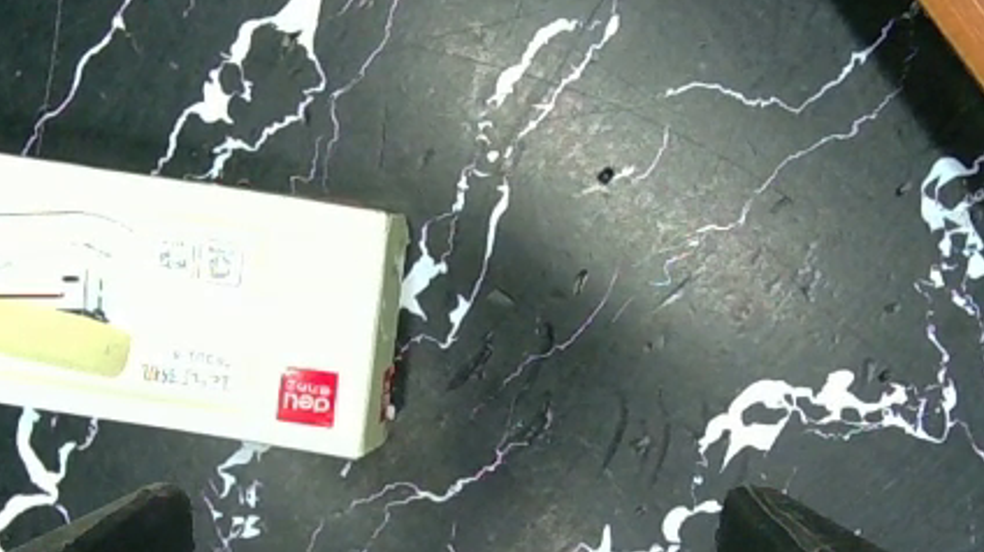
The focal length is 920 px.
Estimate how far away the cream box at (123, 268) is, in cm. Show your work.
Real span ≈ 5.3 cm
Endpoints: (101, 419), (138, 176)
Apparent span = √((138 - 101)² + (419 - 176)²) = 246 px
Depth = focal length × real span / apparent span = 920 × 5.3 / 246 = 19.8 cm
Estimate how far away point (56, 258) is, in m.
0.19
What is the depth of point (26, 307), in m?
0.19
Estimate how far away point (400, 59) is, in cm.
21.7
